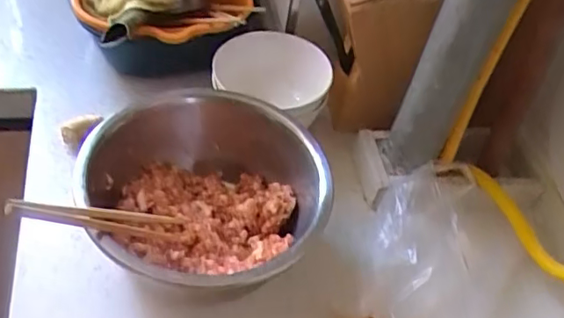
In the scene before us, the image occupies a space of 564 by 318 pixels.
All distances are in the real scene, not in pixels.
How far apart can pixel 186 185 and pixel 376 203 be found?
0.685ft

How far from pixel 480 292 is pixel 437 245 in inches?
2.38

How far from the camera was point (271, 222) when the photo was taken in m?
0.57

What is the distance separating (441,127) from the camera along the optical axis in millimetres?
569

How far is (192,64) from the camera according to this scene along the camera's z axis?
656 millimetres

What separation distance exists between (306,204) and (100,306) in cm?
22.1

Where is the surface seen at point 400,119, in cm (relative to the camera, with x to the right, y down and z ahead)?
(12.3, -4.1, 58.1)

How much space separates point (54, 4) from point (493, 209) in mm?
641

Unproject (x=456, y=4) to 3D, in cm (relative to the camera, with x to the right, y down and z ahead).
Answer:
(14.6, -12.9, 46.8)

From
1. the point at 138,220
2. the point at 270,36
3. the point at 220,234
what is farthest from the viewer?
the point at 270,36

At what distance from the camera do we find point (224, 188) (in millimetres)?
596

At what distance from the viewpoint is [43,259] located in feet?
1.79

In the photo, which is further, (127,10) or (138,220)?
(127,10)

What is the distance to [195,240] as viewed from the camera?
21.17 inches

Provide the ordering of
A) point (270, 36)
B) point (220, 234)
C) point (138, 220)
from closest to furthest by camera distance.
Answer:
point (138, 220) < point (220, 234) < point (270, 36)

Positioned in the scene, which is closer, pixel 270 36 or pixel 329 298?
pixel 329 298

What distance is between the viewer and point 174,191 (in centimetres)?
58.1

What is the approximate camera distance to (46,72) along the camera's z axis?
0.85m

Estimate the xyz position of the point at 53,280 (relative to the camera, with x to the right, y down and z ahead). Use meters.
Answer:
(-0.222, 0.118, 0.542)

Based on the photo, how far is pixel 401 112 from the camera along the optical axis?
579 millimetres

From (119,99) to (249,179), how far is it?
0.26m

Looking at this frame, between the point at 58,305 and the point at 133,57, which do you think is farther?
the point at 133,57

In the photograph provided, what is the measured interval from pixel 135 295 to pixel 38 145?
0.27 metres
